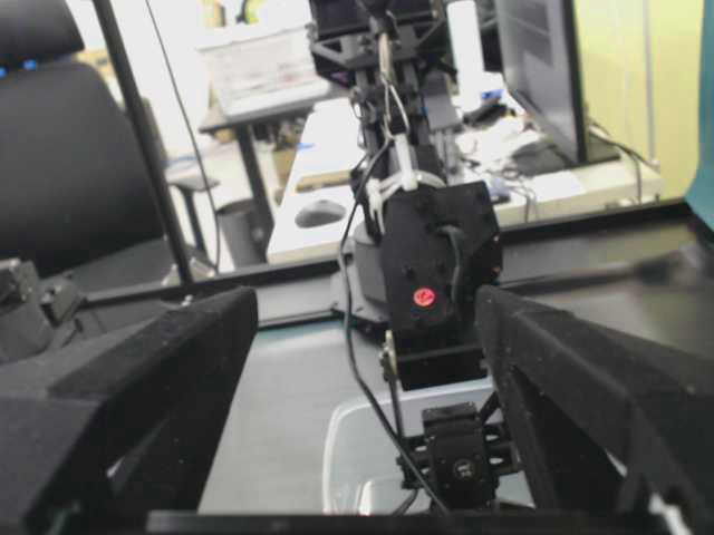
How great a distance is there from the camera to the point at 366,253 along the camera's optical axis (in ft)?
2.61

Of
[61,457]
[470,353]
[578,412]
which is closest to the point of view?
[61,457]

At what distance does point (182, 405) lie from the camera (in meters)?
0.13

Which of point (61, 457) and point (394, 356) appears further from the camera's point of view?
point (394, 356)

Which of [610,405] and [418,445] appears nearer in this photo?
[610,405]

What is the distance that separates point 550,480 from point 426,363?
266 millimetres

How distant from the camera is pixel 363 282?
803mm

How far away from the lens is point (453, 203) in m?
0.40

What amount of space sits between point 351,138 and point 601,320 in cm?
95.8

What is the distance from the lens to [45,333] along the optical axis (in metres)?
0.91

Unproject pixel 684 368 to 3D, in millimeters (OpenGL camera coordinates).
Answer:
(44, -12, -97)

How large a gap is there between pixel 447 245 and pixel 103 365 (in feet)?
1.00

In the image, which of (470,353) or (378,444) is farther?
(378,444)

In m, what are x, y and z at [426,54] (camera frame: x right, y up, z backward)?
(0.052, 0.158, -0.511)

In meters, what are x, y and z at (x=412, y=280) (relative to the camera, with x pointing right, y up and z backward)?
(0.032, -0.001, -0.387)

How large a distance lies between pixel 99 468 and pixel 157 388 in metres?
0.02

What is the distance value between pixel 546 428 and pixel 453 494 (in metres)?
0.28

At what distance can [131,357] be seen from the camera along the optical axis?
10.2 centimetres

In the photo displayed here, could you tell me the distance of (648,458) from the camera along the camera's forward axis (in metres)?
0.09

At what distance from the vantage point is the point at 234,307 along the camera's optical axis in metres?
0.14

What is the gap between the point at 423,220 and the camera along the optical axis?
0.40 m

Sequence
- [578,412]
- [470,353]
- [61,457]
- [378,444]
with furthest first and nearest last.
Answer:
[378,444] > [470,353] > [578,412] > [61,457]
